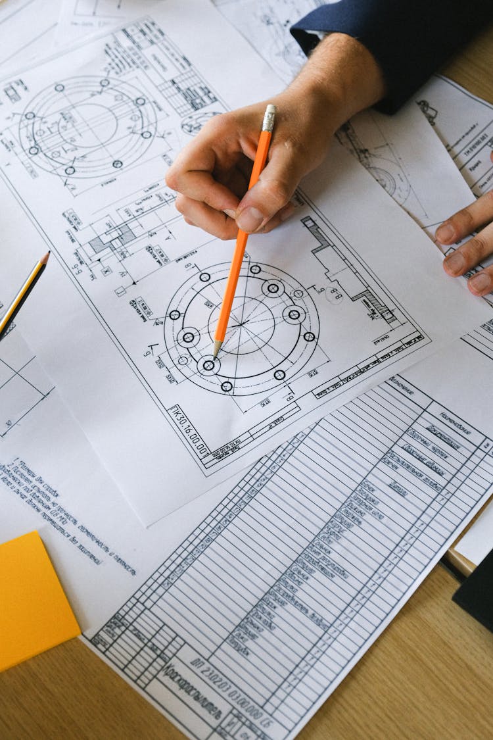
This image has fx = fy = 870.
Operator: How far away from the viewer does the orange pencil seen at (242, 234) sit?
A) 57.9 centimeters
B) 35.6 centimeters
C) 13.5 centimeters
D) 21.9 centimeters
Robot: A
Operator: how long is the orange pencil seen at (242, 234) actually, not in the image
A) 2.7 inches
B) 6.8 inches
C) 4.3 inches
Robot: B
